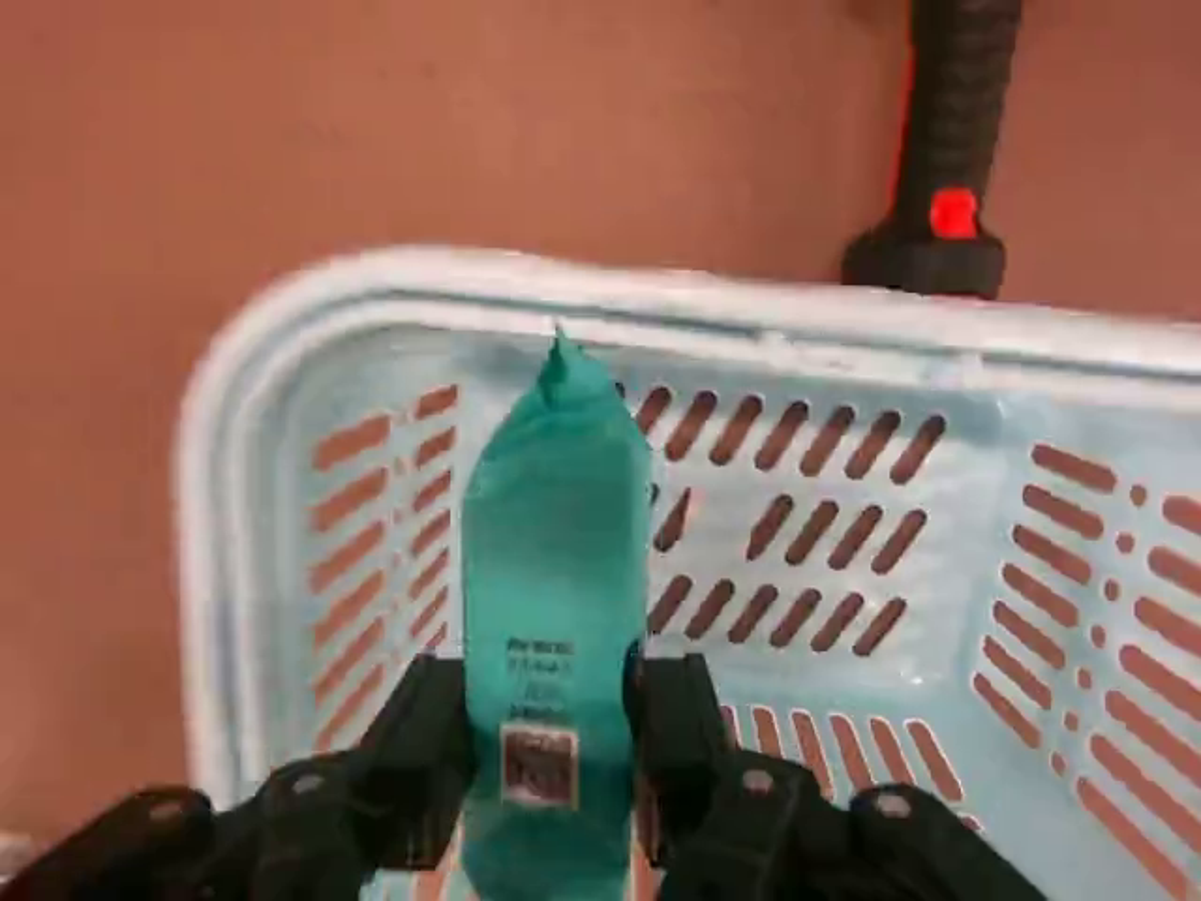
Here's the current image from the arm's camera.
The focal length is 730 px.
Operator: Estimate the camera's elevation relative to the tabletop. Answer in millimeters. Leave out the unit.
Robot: 343
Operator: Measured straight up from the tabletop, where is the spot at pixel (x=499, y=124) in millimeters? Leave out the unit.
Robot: 0
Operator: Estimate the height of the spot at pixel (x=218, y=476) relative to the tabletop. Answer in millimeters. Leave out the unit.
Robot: 180
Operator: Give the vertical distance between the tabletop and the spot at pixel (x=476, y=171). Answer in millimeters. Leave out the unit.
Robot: 0
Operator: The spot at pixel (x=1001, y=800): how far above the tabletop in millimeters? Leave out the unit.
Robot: 72
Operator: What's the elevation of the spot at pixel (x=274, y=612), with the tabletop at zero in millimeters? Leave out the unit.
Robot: 168
